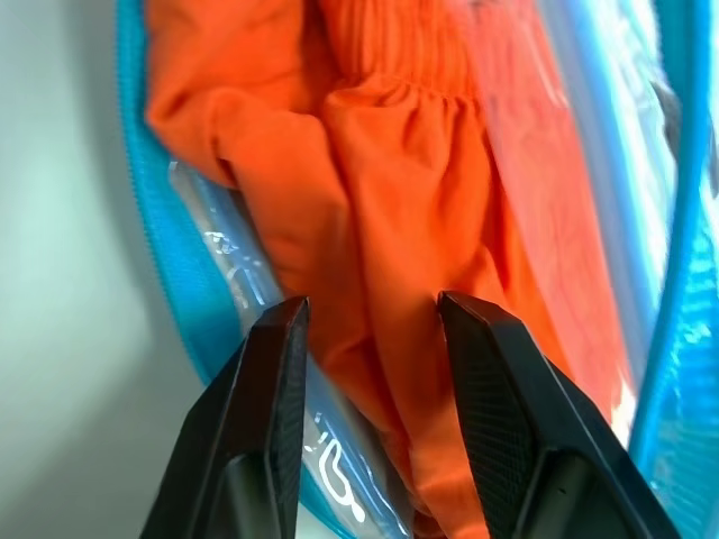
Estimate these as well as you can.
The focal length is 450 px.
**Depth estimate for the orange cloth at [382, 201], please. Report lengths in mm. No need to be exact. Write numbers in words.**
Ninety-six millimetres.

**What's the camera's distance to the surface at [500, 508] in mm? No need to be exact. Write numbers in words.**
Seventy millimetres.

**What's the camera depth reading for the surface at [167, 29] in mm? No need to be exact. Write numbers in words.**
Eighty millimetres.

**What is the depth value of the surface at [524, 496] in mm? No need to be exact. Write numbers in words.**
Sixty-two millimetres.

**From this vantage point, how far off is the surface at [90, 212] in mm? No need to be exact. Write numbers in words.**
Ninety-two millimetres.

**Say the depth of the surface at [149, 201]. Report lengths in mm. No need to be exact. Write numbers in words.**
Eighty-six millimetres.

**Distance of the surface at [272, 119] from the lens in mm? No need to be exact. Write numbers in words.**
Ninety millimetres.

